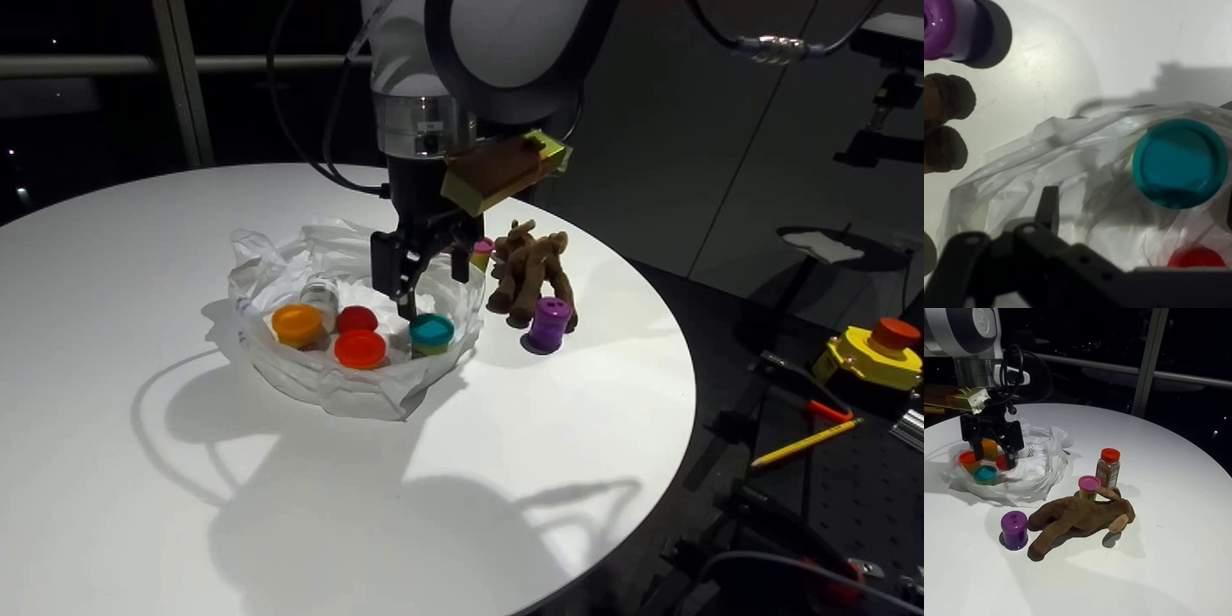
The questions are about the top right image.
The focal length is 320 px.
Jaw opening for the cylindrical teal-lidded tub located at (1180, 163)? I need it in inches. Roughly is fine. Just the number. 2
